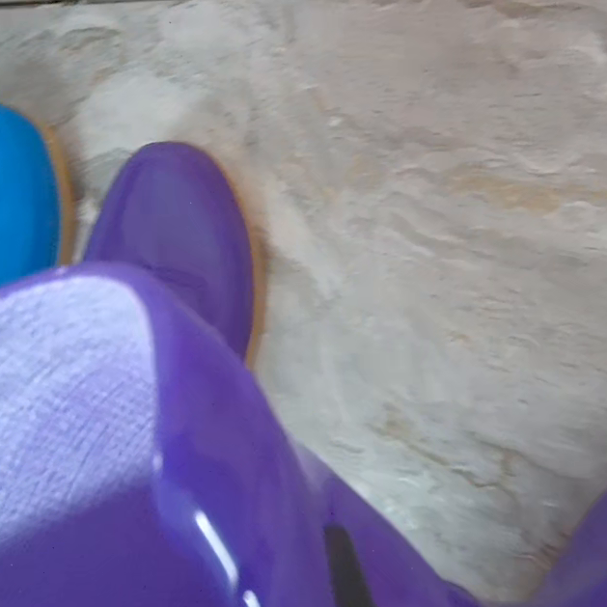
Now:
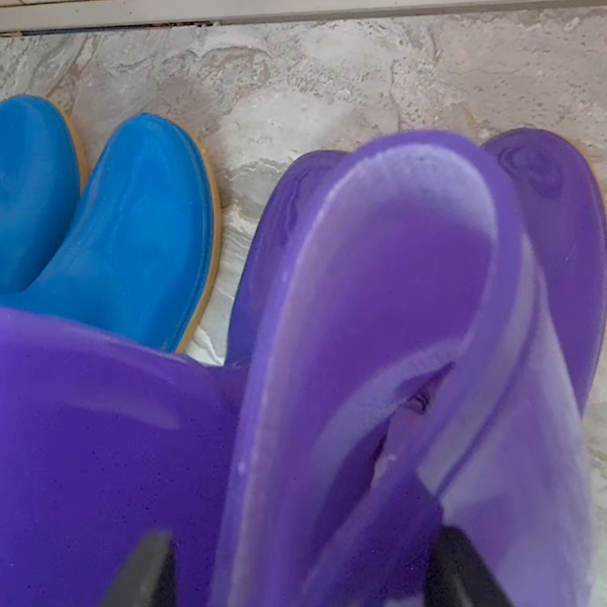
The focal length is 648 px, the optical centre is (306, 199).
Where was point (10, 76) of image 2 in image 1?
out of view
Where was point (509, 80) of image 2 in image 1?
[362, 64]
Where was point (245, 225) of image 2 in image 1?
[95, 218]
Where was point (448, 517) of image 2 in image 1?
moved
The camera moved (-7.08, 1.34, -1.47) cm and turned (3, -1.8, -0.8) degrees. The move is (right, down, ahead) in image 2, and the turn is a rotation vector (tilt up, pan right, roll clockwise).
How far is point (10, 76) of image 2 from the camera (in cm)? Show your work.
Same point in image 1: out of view, so can't triangulate
Estimated depth: about 48.8 cm
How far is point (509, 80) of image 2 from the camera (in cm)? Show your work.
Same point in image 1: (362, 64)
Lens distortion: small, but non-square pixels can throw off triangulation
Estimated depth: about 35.6 cm
